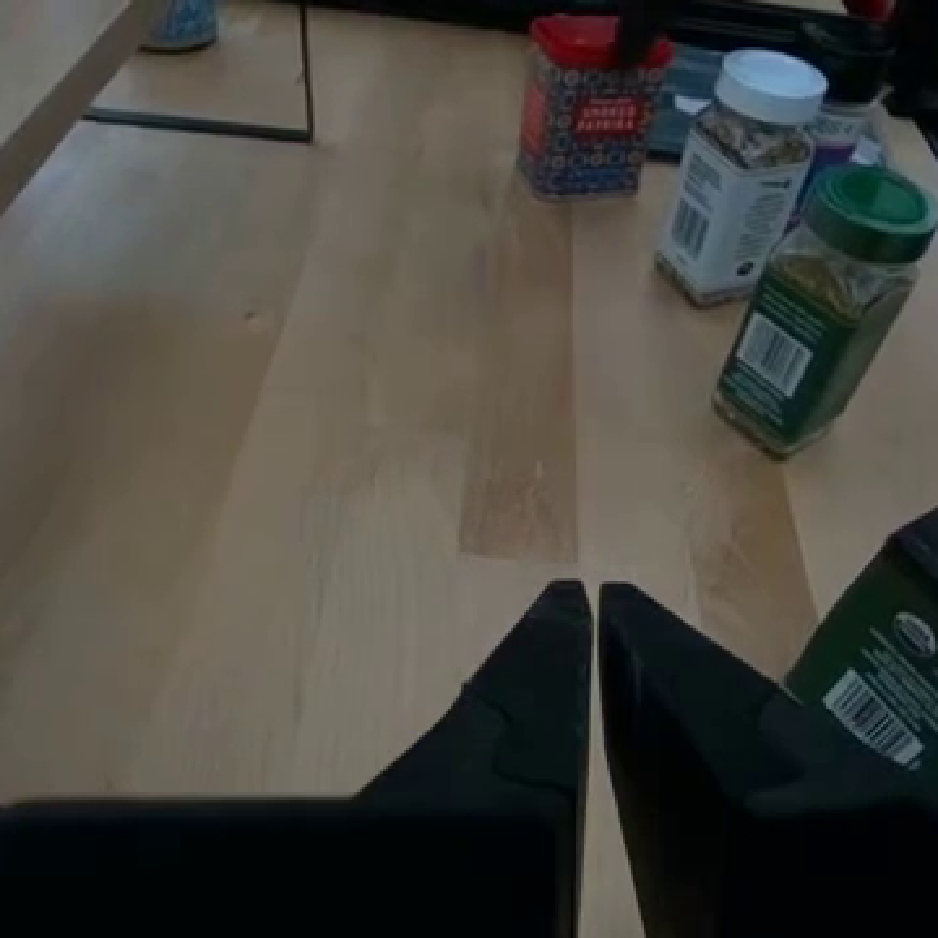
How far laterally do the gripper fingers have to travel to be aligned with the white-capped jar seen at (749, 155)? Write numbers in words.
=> Right: nine centimetres.
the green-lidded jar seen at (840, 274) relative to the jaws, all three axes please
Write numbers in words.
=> Right: ten centimetres, up: two centimetres, forward: twenty centimetres.
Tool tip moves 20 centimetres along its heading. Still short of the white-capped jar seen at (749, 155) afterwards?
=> Yes.
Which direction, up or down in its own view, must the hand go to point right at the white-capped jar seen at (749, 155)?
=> Up.
